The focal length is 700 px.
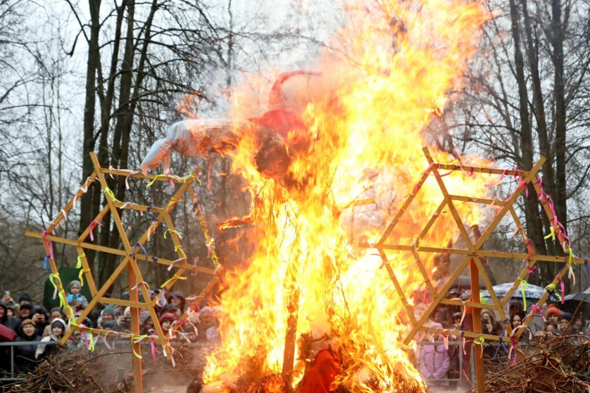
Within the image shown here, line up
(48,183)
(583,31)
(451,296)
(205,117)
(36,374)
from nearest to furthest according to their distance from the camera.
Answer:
(36,374) < (205,117) < (451,296) < (583,31) < (48,183)

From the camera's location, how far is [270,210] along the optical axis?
23.6 feet

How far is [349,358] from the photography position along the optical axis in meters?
6.71

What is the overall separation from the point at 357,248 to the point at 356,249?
0.06 feet

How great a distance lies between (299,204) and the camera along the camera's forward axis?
7.03 meters

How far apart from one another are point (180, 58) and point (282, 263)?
8301 millimetres

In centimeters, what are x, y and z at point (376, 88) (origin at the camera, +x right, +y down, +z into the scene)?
(81, -107, 697)

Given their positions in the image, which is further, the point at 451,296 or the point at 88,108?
the point at 88,108

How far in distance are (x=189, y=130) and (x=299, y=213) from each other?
1359 mm

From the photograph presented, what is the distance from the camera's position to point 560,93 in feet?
49.1

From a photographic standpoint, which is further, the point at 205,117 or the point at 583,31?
the point at 583,31

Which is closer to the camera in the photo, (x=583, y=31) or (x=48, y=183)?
(x=583, y=31)

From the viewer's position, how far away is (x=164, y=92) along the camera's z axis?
14.4 meters

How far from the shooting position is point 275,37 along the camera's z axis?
839cm

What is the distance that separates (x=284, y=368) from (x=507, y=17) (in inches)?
439

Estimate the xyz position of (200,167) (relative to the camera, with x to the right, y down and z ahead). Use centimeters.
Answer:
(-86, -26, 642)

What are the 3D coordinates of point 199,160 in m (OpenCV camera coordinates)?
(-1.97, -0.74, 14.53)

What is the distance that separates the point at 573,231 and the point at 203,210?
31.2ft

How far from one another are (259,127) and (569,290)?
47.3 feet

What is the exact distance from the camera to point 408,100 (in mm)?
6988

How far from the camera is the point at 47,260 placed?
579cm

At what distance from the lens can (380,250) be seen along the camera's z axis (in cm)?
589

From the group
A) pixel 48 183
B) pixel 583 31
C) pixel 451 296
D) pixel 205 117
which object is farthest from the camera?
pixel 48 183
